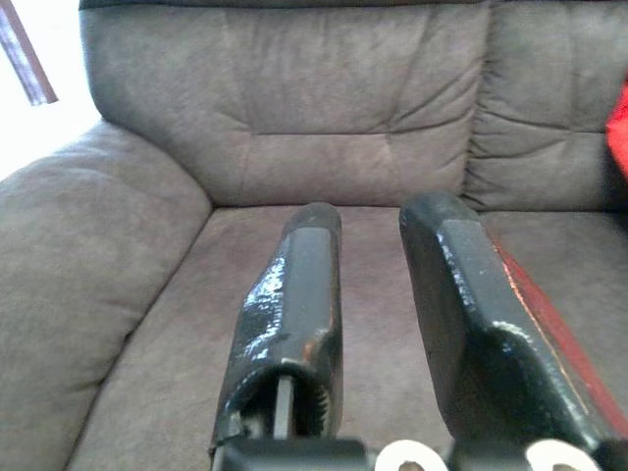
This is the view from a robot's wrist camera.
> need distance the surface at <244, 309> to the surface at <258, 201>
About 63.1 cm.
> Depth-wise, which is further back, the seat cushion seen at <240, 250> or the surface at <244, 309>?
The seat cushion seen at <240, 250>.
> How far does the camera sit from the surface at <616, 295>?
About 47.4 cm.
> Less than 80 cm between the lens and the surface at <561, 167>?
Yes.
